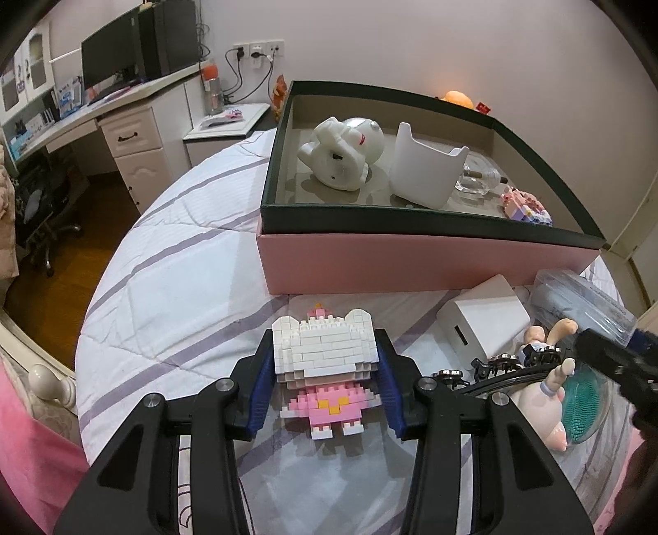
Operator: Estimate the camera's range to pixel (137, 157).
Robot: Somewhere near 73.3 centimeters.
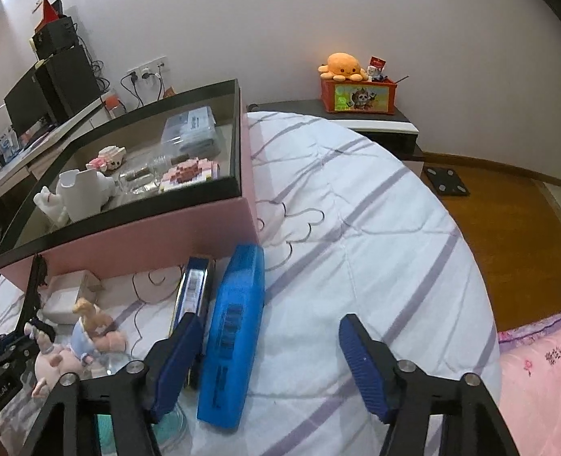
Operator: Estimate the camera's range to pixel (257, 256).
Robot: Somewhere near 14.2 centimeters.
